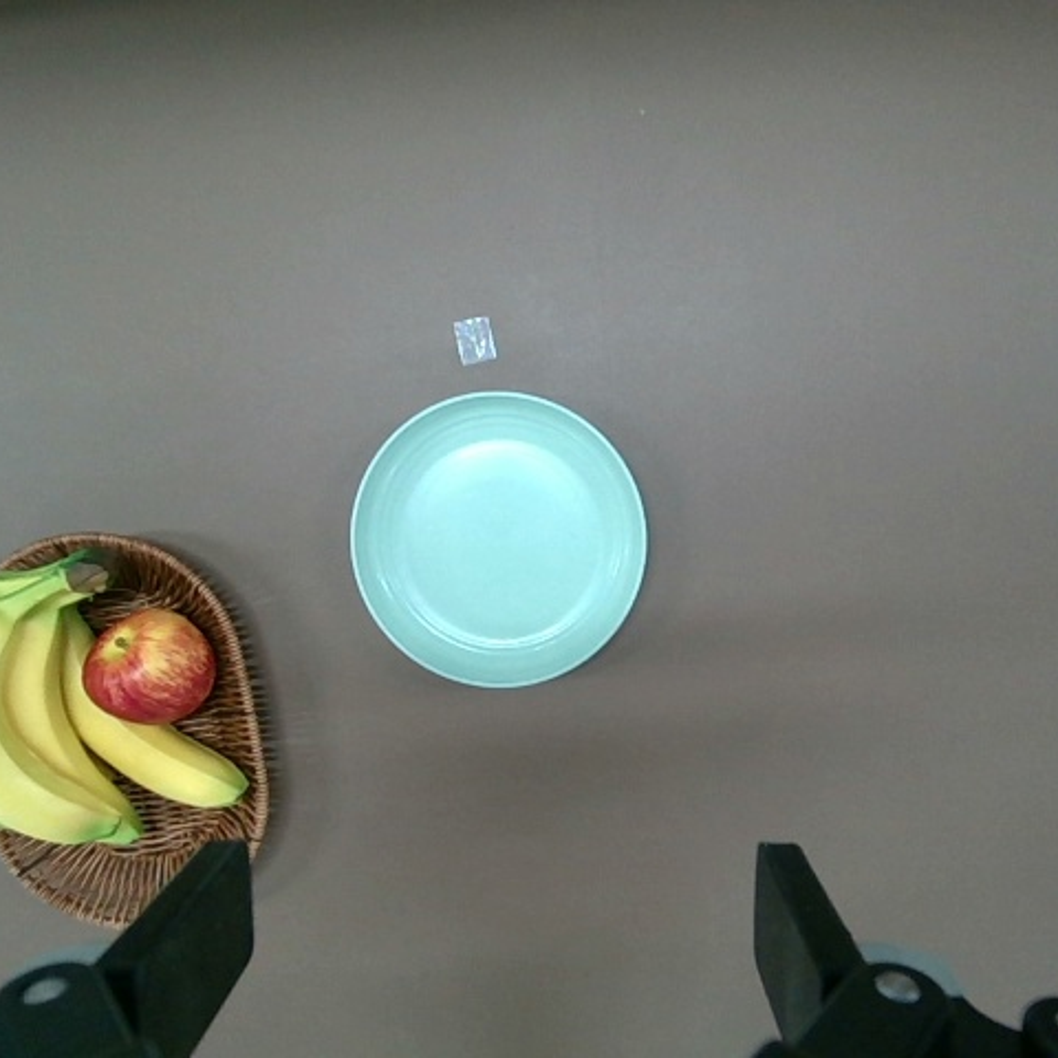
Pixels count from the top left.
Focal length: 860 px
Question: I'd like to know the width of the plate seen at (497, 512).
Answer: 19.6 cm

